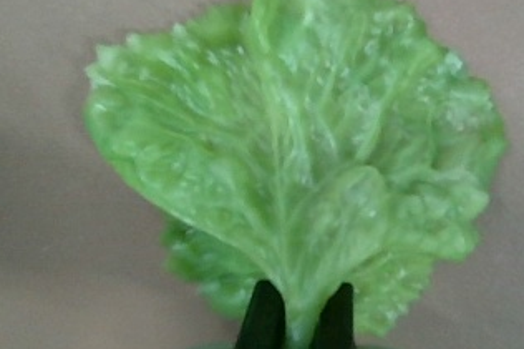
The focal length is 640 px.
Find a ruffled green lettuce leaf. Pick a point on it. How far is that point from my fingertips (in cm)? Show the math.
Where the fingertips would meet: pixel (306, 323), depth ≈ 16.4 cm
Ruffled green lettuce leaf: pixel (295, 152), depth ≈ 15.5 cm
Forward = object depth - fingertip depth = 15.5 - 16.4 = -0.9 cm
Right of the fingertips ≈ -0.2 cm
Down from the fingertips ≈ -4.5 cm
Straight-line distance = sqrt(forward^2 + right^2 + down^2) = sqrt((-0.9)^2 + (-0.2)^2 + (-4.5)^2) = 4.6 cm
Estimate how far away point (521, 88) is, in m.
0.174
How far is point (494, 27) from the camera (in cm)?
17.1
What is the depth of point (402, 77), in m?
0.163
